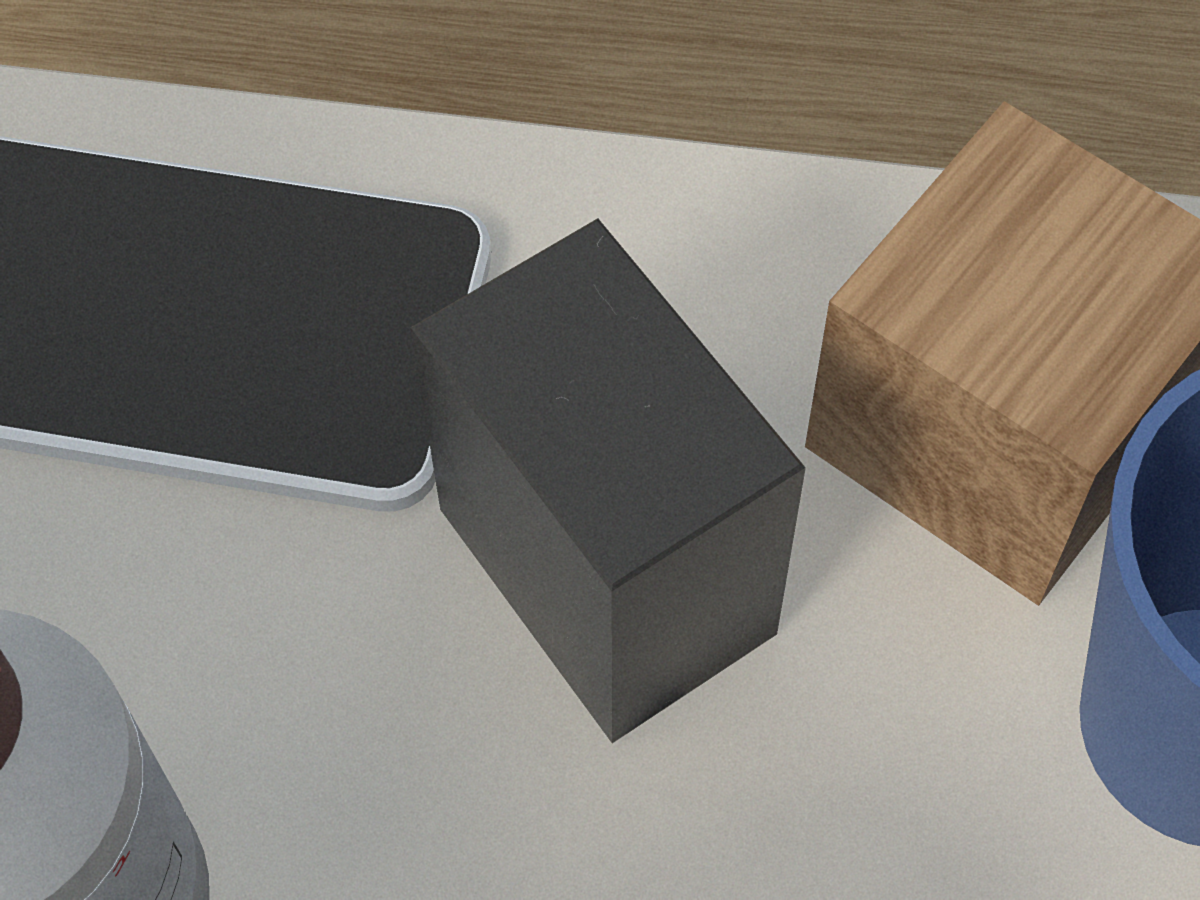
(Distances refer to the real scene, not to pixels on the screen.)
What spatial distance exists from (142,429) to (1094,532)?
0.631 feet

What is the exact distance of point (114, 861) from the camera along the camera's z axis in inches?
13.23

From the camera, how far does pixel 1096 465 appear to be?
0.376m

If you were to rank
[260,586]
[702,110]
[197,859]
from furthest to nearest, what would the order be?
[702,110] > [260,586] > [197,859]

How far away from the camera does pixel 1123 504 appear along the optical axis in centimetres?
34.3

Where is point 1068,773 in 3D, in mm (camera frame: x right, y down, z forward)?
(89, 61, 409)

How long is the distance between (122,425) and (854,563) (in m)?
0.150

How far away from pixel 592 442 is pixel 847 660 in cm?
8.9

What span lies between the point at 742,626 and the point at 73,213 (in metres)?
0.171

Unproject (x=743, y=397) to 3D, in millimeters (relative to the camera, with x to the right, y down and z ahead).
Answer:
(24, -9, 364)

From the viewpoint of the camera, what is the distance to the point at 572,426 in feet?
1.187

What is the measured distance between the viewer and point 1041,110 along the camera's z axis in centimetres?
128.9

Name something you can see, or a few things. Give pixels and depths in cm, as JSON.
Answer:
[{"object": "box", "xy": [608, 476], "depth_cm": 35.7}]

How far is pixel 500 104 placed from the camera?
50.91 inches

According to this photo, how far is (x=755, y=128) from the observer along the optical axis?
128.4 cm

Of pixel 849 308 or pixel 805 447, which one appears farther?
pixel 805 447

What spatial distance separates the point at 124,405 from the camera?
1.438 ft

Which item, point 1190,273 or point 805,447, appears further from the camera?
point 805,447
